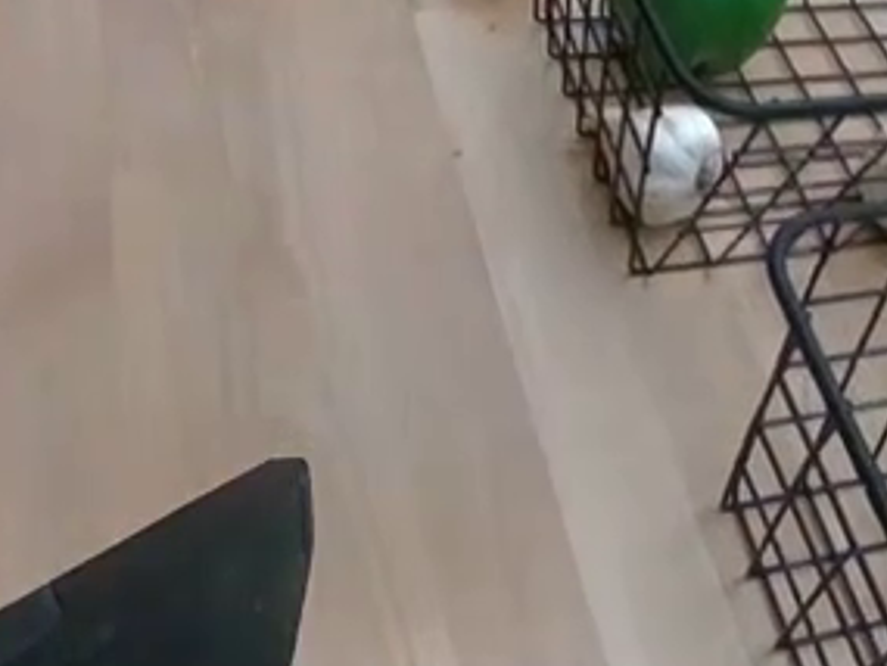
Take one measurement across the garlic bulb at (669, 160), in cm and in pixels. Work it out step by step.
Physical size ≈ 4.6 cm
Edges: (669, 107), (669, 222)
Size in the image = 222 - 107 = 115 px
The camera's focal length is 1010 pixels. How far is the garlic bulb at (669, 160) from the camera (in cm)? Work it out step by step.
Distance = focal length * physical size / size in the image = 1010 * 4.6 / 115 = 40.4 cm
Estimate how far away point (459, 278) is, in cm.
39.6
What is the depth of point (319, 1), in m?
0.476
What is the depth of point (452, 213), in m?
0.414
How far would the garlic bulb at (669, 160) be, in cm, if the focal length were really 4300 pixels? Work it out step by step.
Distance = focal length * physical size / size in the image = 4300 * 4.6 / 115 = 172.0 cm
